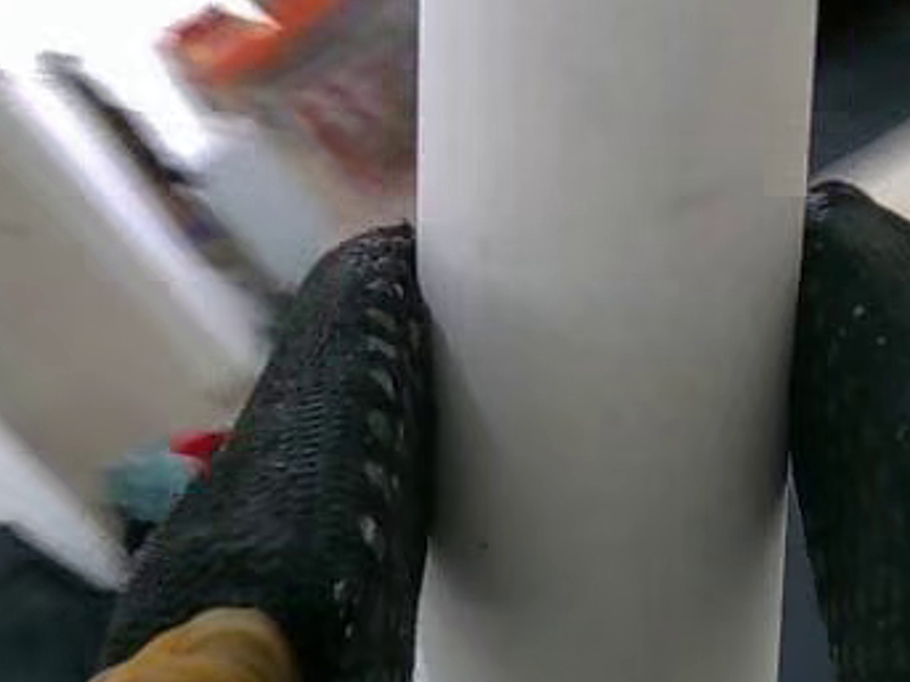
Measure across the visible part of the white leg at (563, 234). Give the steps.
Physical size: about 2.9 cm
Edge pixels: (421, 230), (801, 241)
Size in pixels = sqrt((801 - 421)^2 + (241 - 230)^2) = 380 px
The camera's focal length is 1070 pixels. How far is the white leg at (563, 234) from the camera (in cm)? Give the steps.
Distance = focal length * physical size / size in pixels = 1070 * 2.9 / 380 = 8.2 cm
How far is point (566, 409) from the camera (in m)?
0.08
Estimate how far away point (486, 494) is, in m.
0.08
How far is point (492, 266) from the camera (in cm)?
7.9
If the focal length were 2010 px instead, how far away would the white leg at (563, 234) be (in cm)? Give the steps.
Distance = focal length * physical size / size in pixels = 2010 * 2.9 / 380 = 15.3 cm
